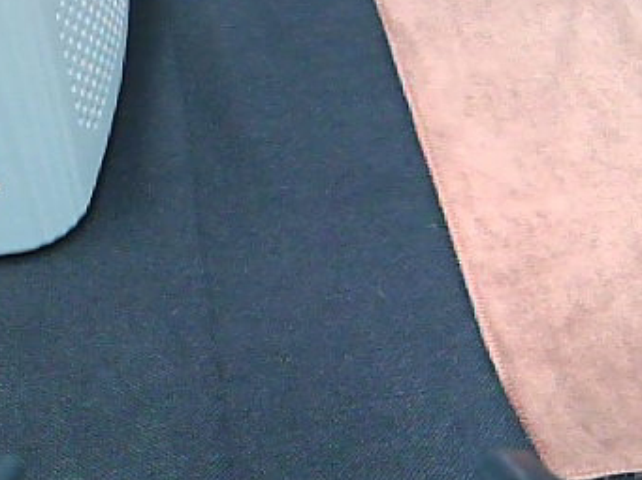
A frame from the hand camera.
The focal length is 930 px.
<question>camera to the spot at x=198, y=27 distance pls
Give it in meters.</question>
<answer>0.594</answer>
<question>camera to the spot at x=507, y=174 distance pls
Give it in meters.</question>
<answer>0.508</answer>
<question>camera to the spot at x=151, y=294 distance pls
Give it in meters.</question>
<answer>0.449</answer>
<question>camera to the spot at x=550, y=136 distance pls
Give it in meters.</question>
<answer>0.529</answer>
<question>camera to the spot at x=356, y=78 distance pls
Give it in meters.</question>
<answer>0.561</answer>
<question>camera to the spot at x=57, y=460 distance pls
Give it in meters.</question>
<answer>0.388</answer>
